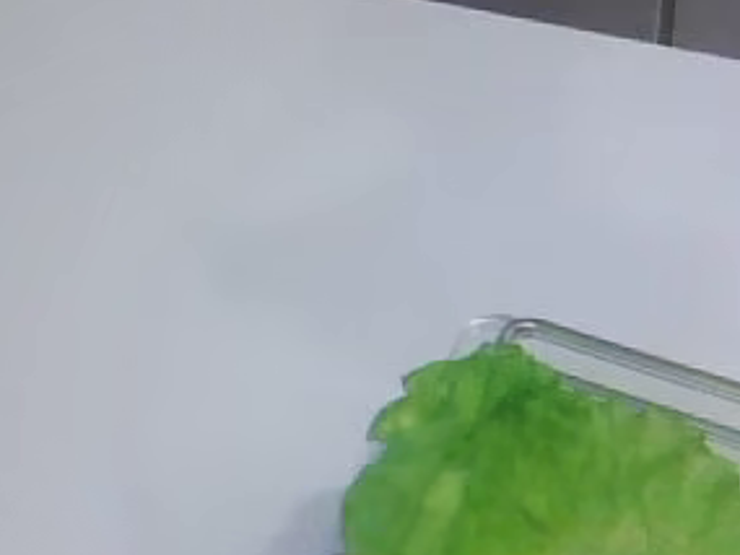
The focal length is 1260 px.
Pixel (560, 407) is 7.3 cm above the tabletop.
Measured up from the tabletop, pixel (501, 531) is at 6.0 cm.
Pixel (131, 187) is 0.0 cm above the tabletop.
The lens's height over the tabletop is 36.6 cm.
